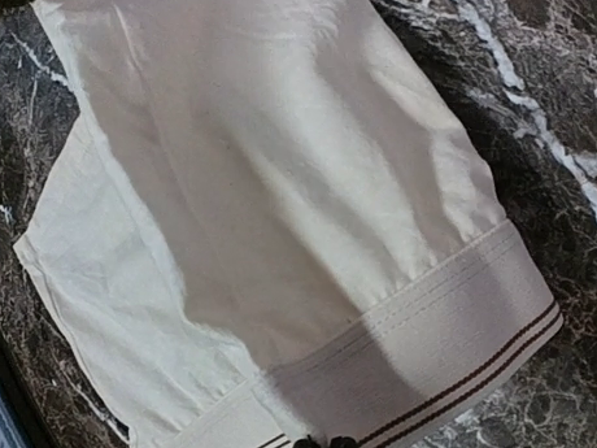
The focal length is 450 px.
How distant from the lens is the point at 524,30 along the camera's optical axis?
13.0 cm

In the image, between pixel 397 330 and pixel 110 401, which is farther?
pixel 110 401

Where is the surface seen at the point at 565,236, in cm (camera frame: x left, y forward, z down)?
(-8.5, 12.5, 0.3)

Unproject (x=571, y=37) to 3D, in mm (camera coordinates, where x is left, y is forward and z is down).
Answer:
(-91, 123, -65)

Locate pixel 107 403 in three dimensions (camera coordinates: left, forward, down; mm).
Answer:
(110, 223, 100)

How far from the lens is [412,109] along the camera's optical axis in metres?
0.13

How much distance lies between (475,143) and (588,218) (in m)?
0.04

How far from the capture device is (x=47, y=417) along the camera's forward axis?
268 mm

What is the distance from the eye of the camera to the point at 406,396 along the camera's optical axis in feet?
0.33

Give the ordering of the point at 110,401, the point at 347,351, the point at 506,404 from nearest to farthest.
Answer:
the point at 347,351 → the point at 506,404 → the point at 110,401

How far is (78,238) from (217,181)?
0.15 meters

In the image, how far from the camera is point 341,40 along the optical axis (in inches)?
5.51

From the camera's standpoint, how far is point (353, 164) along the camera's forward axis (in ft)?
0.40

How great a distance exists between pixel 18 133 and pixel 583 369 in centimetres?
36.3

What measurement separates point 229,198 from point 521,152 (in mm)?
94

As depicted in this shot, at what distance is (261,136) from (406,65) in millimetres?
53

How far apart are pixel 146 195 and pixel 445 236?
0.08 meters

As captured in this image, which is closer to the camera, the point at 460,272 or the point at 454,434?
the point at 460,272

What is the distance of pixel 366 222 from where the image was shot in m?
0.12

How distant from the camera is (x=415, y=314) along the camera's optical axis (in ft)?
0.35

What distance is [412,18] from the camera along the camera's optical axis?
15.0 cm

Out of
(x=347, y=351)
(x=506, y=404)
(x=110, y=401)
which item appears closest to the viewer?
(x=347, y=351)

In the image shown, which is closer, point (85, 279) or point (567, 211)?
point (567, 211)
